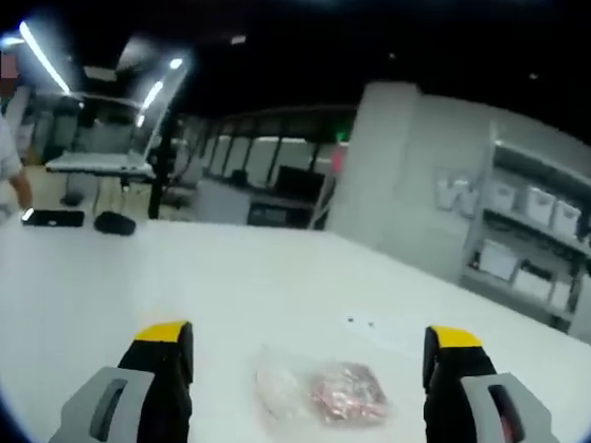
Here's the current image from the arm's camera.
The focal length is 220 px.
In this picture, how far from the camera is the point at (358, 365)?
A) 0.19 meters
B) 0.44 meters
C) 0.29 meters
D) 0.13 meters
A
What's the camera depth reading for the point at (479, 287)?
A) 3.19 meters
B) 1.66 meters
B
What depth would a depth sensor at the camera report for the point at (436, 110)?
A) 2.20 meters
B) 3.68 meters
A
